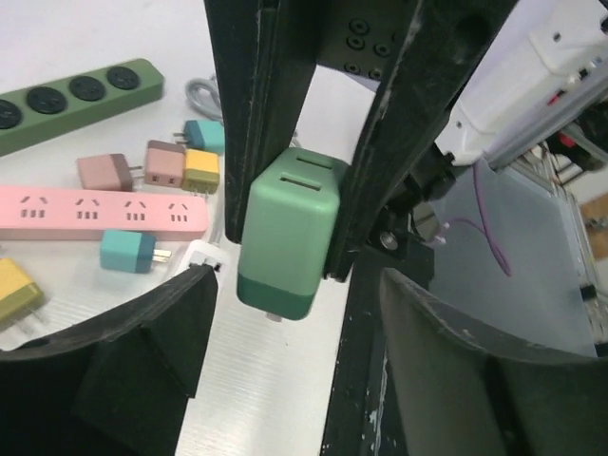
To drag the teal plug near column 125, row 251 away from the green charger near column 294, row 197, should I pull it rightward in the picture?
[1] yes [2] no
2
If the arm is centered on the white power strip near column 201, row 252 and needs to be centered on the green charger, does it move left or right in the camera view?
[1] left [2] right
2
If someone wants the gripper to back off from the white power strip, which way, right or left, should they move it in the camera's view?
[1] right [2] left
1
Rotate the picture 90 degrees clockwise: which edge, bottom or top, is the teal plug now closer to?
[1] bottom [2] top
2
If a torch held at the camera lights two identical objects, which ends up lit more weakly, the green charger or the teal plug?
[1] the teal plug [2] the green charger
1
